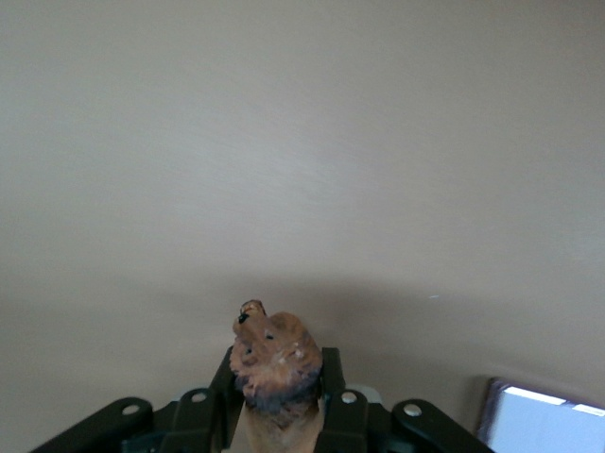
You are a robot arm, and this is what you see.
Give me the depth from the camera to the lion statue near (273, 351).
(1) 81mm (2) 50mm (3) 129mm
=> (3) 129mm
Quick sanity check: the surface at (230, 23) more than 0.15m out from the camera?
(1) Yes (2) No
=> (1) Yes
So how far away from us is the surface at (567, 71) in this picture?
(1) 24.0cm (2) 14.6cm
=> (1) 24.0cm
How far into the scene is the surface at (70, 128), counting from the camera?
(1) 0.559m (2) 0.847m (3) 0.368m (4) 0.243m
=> (4) 0.243m
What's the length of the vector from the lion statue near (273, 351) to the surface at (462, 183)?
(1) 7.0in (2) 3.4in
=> (1) 7.0in
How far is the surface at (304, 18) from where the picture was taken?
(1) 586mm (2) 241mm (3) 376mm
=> (2) 241mm
